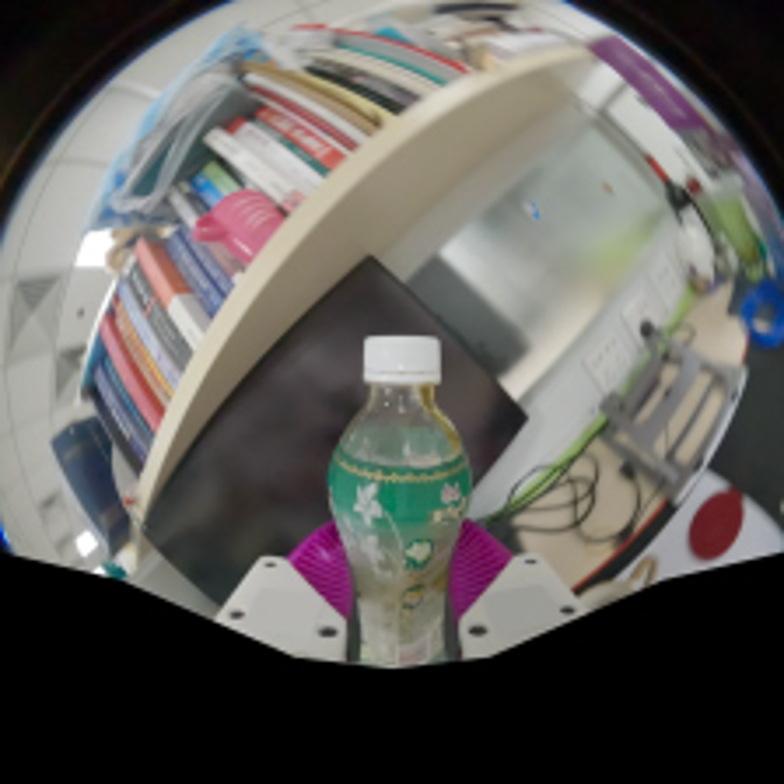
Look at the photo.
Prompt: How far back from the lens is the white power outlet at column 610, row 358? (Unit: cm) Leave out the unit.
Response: 41.6

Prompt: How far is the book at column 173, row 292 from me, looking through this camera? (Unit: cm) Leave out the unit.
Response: 29.0

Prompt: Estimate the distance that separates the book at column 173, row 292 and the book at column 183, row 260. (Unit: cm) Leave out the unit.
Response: 6.0

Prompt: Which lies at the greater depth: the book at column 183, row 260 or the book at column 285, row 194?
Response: book at column 183, row 260

